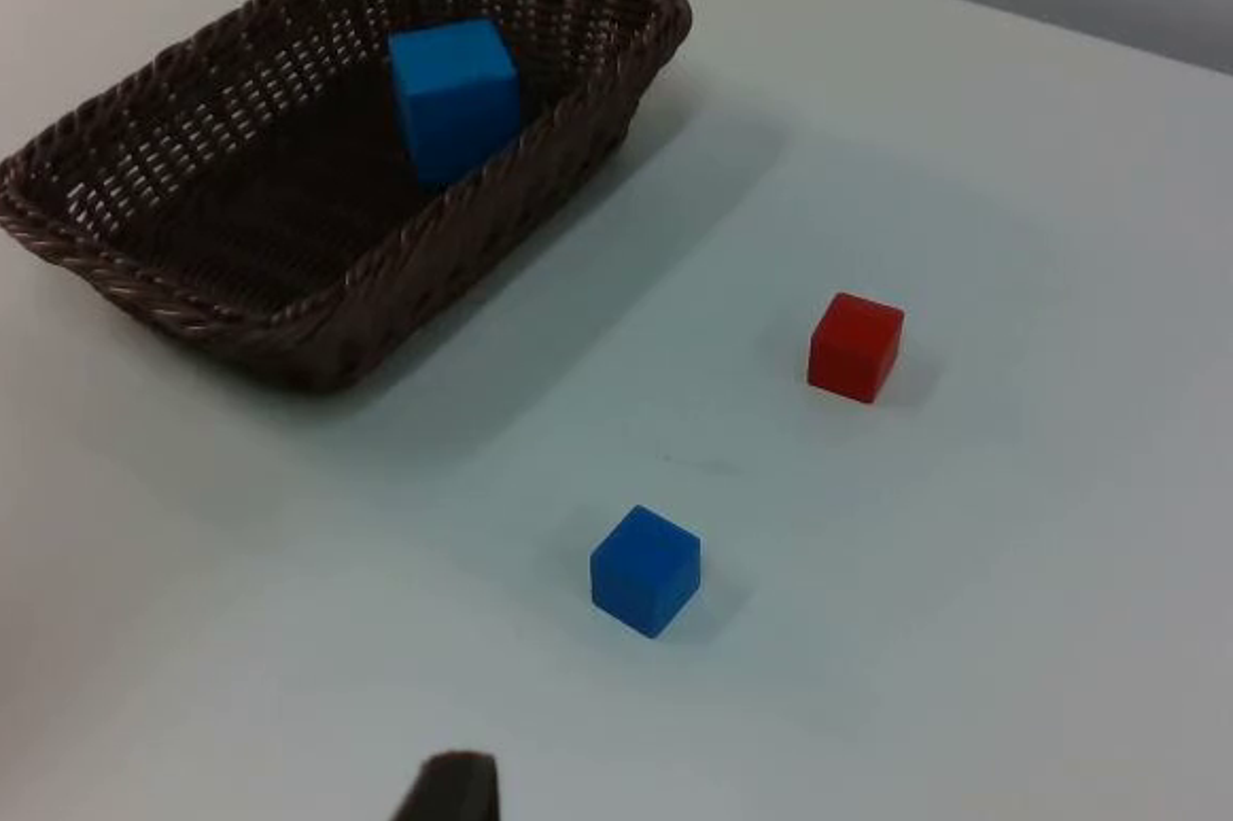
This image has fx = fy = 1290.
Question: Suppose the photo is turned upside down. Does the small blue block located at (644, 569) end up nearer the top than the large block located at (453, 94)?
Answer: Yes

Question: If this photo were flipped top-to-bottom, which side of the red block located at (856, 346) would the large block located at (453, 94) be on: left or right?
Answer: Left

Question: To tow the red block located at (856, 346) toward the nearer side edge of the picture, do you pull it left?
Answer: No

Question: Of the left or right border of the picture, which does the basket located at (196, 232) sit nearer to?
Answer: Left

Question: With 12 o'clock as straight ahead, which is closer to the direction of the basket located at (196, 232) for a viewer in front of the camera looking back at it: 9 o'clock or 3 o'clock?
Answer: 3 o'clock

